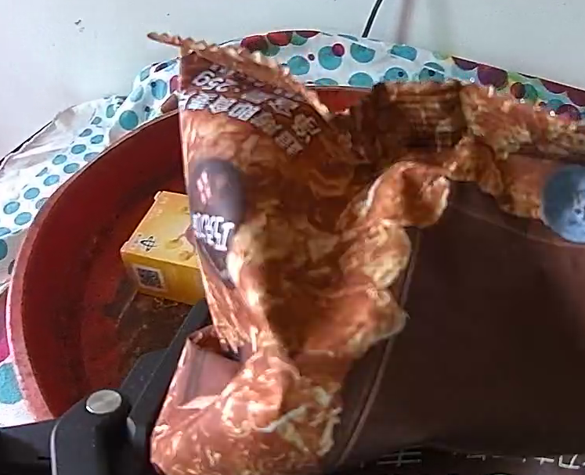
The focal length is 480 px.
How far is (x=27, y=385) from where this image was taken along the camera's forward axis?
0.532 ft

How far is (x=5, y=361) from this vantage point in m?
0.210

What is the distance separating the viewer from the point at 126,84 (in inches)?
26.68

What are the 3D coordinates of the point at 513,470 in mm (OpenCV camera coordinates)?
(34, 39, 65)

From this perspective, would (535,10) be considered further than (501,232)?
Yes

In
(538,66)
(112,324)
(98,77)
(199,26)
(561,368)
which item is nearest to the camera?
(561,368)

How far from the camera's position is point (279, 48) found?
18.08 inches

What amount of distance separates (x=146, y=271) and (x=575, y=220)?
0.210m

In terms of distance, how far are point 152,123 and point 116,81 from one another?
442 millimetres

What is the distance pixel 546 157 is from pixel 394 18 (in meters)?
0.487

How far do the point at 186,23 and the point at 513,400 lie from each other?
2.047 ft

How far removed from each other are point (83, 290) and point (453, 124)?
23.2cm

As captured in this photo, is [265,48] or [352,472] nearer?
[352,472]

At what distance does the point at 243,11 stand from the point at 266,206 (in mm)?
546

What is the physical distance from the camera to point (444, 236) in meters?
0.059

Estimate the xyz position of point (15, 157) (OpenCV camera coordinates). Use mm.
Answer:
(-406, -101, 610)

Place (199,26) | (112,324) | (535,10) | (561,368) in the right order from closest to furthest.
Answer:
(561,368) < (112,324) < (535,10) < (199,26)

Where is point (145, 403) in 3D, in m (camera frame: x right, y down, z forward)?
(-0.028, 0.031, 0.084)

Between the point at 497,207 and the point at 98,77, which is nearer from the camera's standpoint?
the point at 497,207

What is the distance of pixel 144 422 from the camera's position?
80 millimetres

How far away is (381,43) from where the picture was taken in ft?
1.419

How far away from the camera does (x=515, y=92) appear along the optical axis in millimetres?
412

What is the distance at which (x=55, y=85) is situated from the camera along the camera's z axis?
737 millimetres
